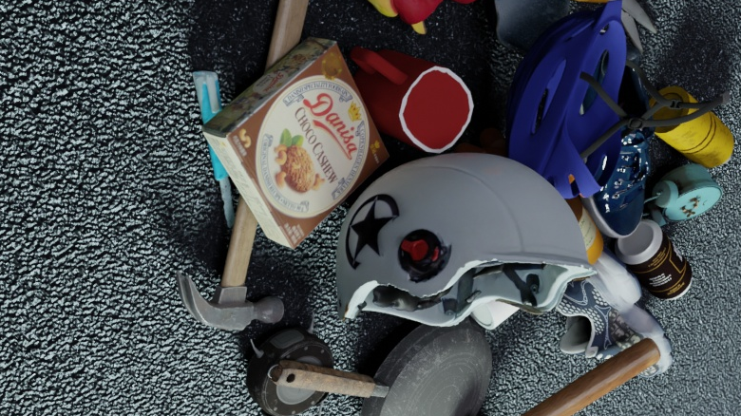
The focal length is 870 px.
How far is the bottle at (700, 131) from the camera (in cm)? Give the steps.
Edge pixels: (659, 92), (733, 150)
Real size ≈ 13.0 cm
Apparent size = √((733 - 659)² + (150 - 92)²) = 94 px
Depth = focal length · real size / apparent size = 870 · 13.0 / 94 = 120.3 cm
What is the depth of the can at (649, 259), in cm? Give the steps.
Edge pixels: (632, 232), (682, 295)
Real size ≈ 11.5 cm
Apparent size = √((682 - 632)² + (295 - 232)²) = 80 px
Depth = focal length · real size / apparent size = 870 · 11.5 / 80 = 125.1 cm
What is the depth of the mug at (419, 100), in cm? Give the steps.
Edge pixels: (353, 79), (470, 119)
Real size ≈ 12.3 cm
Apparent size = √((470 - 353)² + (119 - 79)²) = 124 px
Depth = focal length · real size / apparent size = 870 · 12.3 / 124 = 86.3 cm
